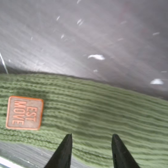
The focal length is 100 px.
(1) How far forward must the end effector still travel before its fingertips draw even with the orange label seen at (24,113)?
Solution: About 1.4 centimetres.
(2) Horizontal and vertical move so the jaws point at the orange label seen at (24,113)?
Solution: Translate 7.1 centimetres to the left and 1.6 centimetres up.
